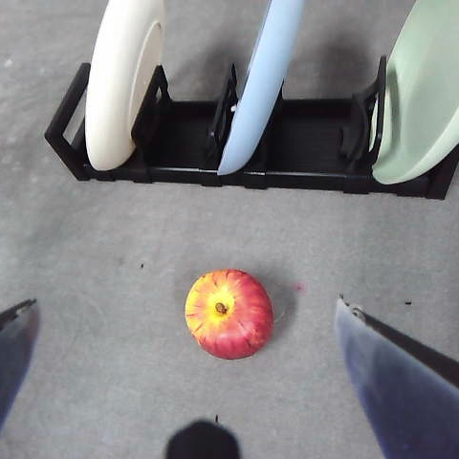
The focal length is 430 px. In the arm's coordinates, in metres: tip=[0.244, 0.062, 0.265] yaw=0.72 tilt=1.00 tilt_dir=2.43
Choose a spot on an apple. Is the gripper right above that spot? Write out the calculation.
Apple: pixel (229, 313)
Spot straight below the gripper: (265, 446)
Gap right in the picture ≈ -0.015 m
Gap up in the picture ≈ 0.084 m
Picture right, in the arm's axes = (cos(yaw), sin(yaw)) = (cos(0.72), sin(0.72)) = (0.752, 0.659)
Picture up, in the arm's axes = (-sin(yaw), cos(yaw)) = (-0.659, 0.752)
Move = gap right * picture right + gap up * picture up = -0.015 * (0.752, 0.659) + 0.084 * (-0.659, 0.752) = (-0.067, 0.053) m
New position = tip + move = (0.244, 0.062) + (-0.067, 0.053) = (0.177, 0.115) m
Distance to move = sqrt((-0.067)^2 + 0.053^2) = 0.085 m
Lined up (within 0.02 m)? 0.085 >= 0.02, so no
